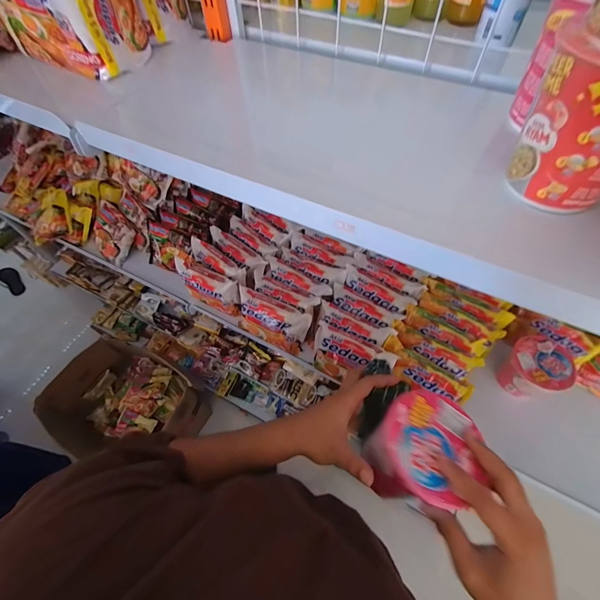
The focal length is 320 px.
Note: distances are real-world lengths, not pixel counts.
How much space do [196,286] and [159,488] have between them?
44.7 centimetres

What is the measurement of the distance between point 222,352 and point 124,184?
0.53 meters

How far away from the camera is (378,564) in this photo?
31.5 centimetres

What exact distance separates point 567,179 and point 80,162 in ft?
3.03

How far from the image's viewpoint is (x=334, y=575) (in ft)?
0.87

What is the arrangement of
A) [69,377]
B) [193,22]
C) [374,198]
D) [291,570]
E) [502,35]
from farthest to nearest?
1. [69,377]
2. [374,198]
3. [193,22]
4. [502,35]
5. [291,570]

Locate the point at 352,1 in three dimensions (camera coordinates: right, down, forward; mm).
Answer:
(78, -446, 477)

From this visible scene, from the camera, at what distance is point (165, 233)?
0.70m

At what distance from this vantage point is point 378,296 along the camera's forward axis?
1.987 feet

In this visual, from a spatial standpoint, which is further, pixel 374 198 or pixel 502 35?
pixel 374 198

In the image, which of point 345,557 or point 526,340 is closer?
point 345,557

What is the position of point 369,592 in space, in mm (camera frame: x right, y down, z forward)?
(59, 247, 269)

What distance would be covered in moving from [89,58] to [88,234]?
19.78 inches

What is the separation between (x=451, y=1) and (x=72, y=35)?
1.701 ft

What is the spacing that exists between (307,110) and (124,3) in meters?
0.32

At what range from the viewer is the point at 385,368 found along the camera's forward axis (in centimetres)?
41.3

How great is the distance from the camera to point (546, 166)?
246mm

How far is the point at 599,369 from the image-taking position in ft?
1.78

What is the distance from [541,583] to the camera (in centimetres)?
24.5

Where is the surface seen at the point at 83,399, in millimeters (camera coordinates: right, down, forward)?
(-930, 427, 1367)

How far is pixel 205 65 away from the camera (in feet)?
1.78

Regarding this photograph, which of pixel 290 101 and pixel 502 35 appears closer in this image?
pixel 502 35

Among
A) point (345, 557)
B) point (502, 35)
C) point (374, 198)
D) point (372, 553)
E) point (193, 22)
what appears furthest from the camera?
point (374, 198)
